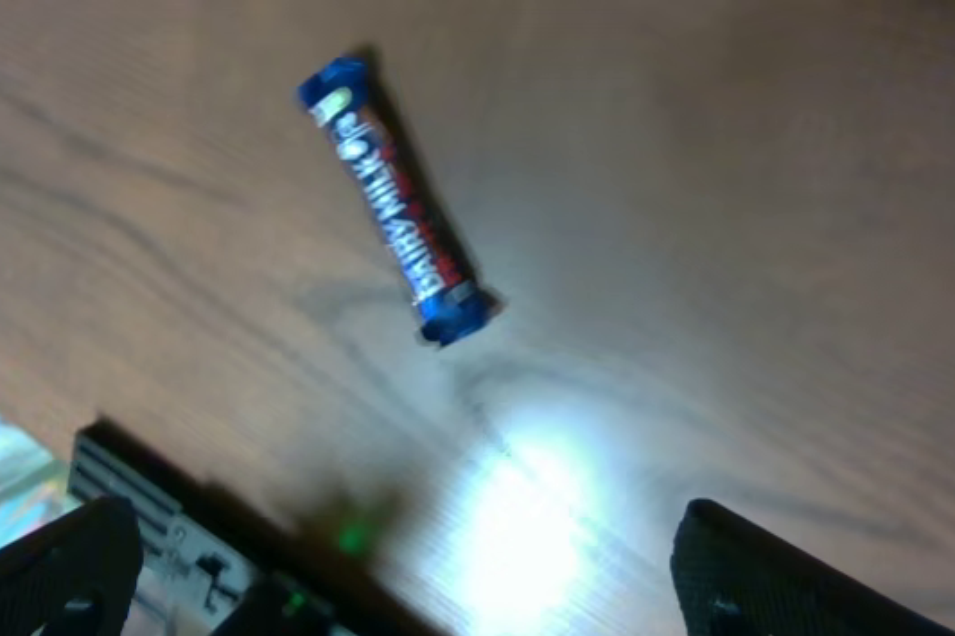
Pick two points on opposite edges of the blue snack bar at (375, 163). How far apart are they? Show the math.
Physical size ≈ 14.6 cm
Edges: (326, 66), (464, 336)
Size in the image = √((464 - 326)² + (336 - 66)²) = 303 px
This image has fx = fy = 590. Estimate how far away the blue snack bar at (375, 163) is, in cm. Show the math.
Depth = focal length · physical size / size in the image = 590 · 14.6 / 303 = 28.4 cm
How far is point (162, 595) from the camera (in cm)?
38.9
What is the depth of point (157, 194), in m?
0.364
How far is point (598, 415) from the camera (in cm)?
28.5
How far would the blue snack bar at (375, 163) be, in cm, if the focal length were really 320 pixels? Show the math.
Depth = focal length · physical size / size in the image = 320 · 14.6 / 303 = 15.4 cm
